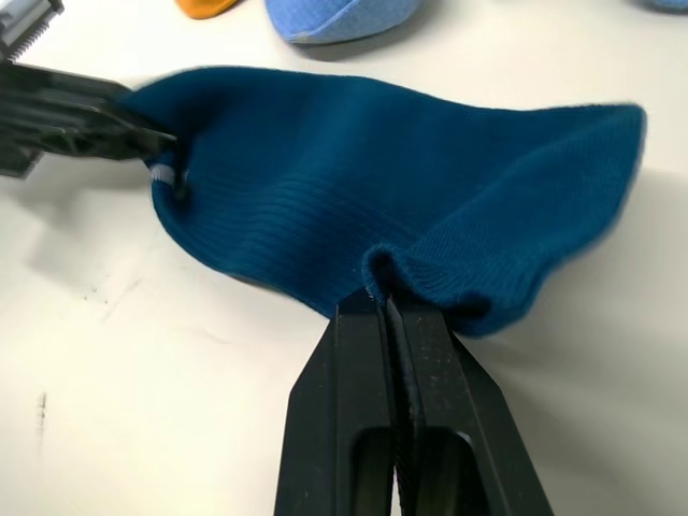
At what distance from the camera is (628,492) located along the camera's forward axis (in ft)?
0.30

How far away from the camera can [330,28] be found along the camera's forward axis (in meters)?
0.18

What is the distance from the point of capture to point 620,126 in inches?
3.98

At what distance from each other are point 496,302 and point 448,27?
149 mm

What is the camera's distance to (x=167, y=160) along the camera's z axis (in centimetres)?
17.4

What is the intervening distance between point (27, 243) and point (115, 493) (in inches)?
5.46

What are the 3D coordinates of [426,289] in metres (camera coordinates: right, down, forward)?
(0.016, 0.006, 0.082)

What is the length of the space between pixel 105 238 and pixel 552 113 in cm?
18.1

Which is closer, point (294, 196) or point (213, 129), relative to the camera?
point (294, 196)

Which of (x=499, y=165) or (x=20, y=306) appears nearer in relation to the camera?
(x=499, y=165)

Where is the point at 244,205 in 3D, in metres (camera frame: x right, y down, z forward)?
(-0.037, -0.019, 0.152)

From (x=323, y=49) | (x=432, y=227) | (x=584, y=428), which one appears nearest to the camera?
(x=584, y=428)

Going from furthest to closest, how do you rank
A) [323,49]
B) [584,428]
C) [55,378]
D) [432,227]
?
[323,49] > [55,378] > [432,227] > [584,428]

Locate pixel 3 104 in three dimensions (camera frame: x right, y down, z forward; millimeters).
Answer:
(-136, -61, 164)

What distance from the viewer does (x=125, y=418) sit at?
0.14 metres

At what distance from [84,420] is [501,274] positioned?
145 millimetres

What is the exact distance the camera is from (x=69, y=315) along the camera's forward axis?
0.17 m

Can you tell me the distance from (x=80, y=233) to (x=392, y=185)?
150 mm

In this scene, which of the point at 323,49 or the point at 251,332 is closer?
the point at 251,332

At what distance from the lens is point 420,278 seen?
0.09 m

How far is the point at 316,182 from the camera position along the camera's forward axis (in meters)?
0.13

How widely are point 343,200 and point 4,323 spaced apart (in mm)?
165

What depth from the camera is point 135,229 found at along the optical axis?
18.0 cm
